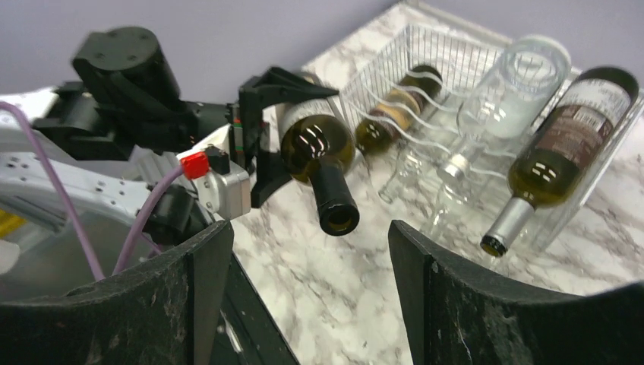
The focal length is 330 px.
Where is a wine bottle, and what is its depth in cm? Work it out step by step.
Position in the image: (316, 137)
Edges: (289, 171), (350, 165)
Apparent size = √((350 - 289)² + (171 - 165)²) = 61 px
Real size ≈ 5.8 cm
Depth = focal length × real size / apparent size = 330 × 5.8 / 61 = 31.4 cm
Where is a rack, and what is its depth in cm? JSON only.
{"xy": [462, 56], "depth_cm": 71.8}
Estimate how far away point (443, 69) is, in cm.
72.1
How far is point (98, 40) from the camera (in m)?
0.275
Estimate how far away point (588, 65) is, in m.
0.626
